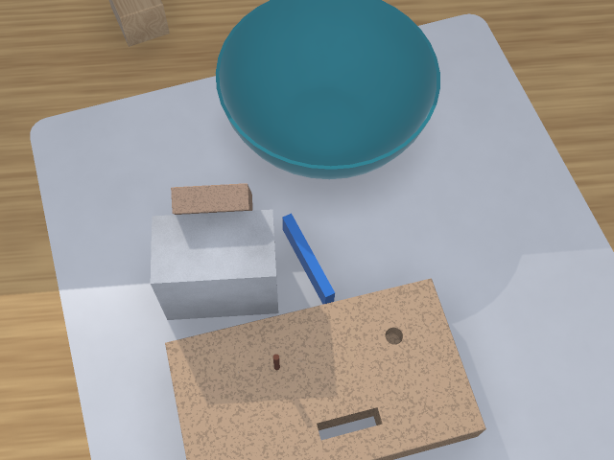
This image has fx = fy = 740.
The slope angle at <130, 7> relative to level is 1 deg.
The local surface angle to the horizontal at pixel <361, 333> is 0 deg.
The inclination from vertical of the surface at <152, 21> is 0 deg.
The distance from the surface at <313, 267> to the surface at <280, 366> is 87 mm.
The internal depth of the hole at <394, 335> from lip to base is 15 mm.
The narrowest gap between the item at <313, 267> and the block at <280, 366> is 7 mm.
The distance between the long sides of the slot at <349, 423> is 12 mm.
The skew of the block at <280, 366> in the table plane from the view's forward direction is 74 deg.
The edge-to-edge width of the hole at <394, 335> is 14 mm.
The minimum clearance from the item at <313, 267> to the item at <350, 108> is 32 mm.
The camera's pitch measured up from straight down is 26 deg.
